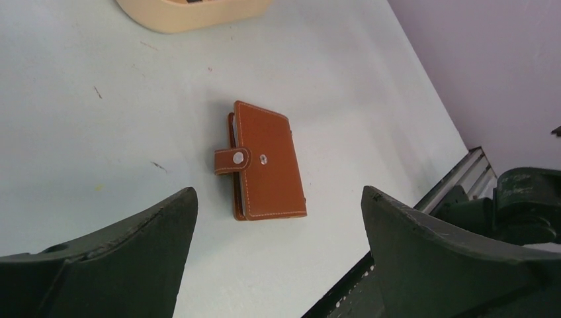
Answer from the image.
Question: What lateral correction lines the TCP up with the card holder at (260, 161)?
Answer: Left by 1.7 cm.

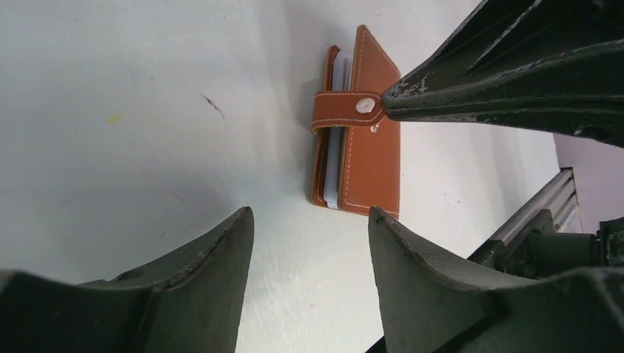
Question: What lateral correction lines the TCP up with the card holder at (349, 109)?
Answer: Right by 2.0 cm.

